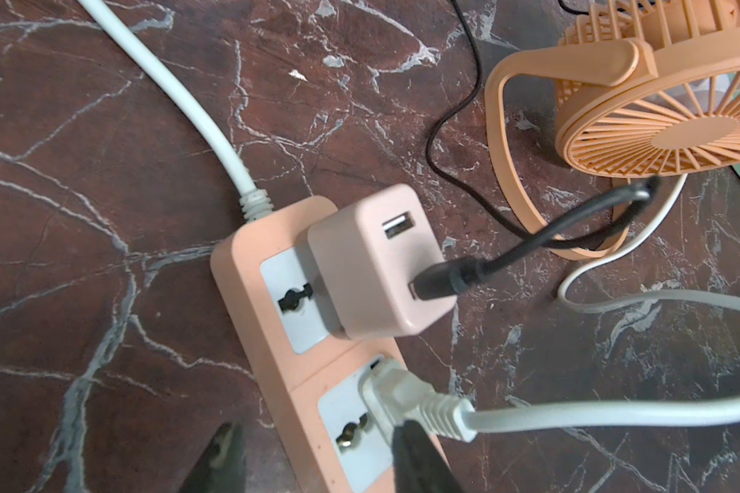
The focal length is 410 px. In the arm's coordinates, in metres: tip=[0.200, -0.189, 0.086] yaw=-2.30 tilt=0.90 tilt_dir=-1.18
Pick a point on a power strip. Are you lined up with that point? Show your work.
Power strip: at (308, 365)
Going straight down, the gripper lands at: (220, 401)
Error right in the picture: about 0.022 m
Error up in the picture: about 0.013 m
Picture right, in the arm's axes = (cos(yaw), sin(yaw)) = (cos(-2.30), sin(-2.30)) = (-0.666, -0.746)
Picture up, in the arm's axes = (-sin(yaw), cos(yaw)) = (0.746, -0.666)
Move = error right * picture right + error up * picture up = 0.022 * (-0.666, -0.746) + 0.013 * (0.746, -0.666) = (-0.005, -0.025) m
Target = tip + move = (0.200, -0.189) + (-0.005, -0.025) = (0.195, -0.214) m
Distance to move = sqrt((-0.005)^2 + (-0.025)^2) = 0.025 m
Lined up (within 0.02 m)? 0.025 >= 0.02, so no
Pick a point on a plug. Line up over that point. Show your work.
Plug: at (374, 245)
Going straight down, the gripper lands at: (220, 401)
Error right in the picture: about 0.019 m
Error up in the picture: about 0.045 m
Picture right, in the arm's axes = (cos(yaw), sin(yaw)) = (cos(-2.30), sin(-2.30)) = (-0.666, -0.746)
Picture up, in the arm's axes = (-sin(yaw), cos(yaw)) = (0.746, -0.666)
Move = error right * picture right + error up * picture up = 0.019 * (-0.666, -0.746) + 0.045 * (0.746, -0.666) = (0.021, -0.044) m
Target = tip + move = (0.200, -0.189) + (0.021, -0.044) = (0.221, -0.233) m
Distance to move = sqrt(0.021^2 + (-0.044)^2) = 0.049 m
Lined up before moving (within 0.02 m)? 0.049 >= 0.02, so no
